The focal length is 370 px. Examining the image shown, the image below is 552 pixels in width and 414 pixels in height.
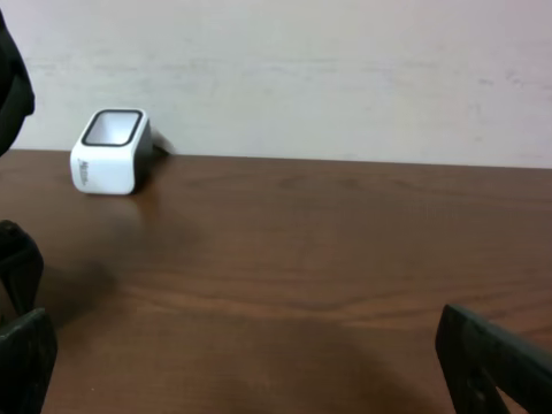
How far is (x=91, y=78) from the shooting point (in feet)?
1.798

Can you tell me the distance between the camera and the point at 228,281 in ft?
1.150

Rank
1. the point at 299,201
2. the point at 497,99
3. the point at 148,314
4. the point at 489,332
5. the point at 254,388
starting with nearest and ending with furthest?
1. the point at 489,332
2. the point at 254,388
3. the point at 148,314
4. the point at 299,201
5. the point at 497,99

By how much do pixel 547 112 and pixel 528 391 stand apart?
596 mm

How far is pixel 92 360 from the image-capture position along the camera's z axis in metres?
0.270

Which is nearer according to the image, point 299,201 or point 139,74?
point 299,201

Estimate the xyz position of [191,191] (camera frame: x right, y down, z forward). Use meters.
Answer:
(-0.115, -0.021, 0.497)

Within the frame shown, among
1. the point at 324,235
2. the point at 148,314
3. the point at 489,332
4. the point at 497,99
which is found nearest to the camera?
the point at 489,332

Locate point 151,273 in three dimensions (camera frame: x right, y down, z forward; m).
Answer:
(-0.122, 0.065, 0.356)

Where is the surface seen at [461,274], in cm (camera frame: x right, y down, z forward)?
(17.6, 6.4, 37.2)

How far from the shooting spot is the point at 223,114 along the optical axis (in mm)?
566

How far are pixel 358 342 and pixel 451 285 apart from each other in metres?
0.118

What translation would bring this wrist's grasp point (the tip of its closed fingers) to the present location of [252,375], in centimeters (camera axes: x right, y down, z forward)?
(-0.9, 8.7, 17.3)

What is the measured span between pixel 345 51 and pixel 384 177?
0.183 metres

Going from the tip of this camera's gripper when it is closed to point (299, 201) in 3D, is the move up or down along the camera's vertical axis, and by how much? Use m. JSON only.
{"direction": "up", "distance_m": 0.041}

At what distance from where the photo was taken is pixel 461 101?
1.773ft

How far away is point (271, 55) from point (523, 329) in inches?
16.71

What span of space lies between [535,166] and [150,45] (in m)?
0.593

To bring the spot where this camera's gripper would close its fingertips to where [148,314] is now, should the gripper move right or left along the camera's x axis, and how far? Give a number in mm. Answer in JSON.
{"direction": "left", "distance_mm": 101}

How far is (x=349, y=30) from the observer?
50.2cm

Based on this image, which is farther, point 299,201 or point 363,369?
point 299,201

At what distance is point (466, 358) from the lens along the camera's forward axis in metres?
0.088

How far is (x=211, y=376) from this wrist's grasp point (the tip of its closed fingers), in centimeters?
19.5

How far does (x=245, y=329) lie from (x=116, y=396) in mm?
106

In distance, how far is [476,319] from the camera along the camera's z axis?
0.293ft

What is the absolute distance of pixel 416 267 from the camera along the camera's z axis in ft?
1.238

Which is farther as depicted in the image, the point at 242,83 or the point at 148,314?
the point at 242,83
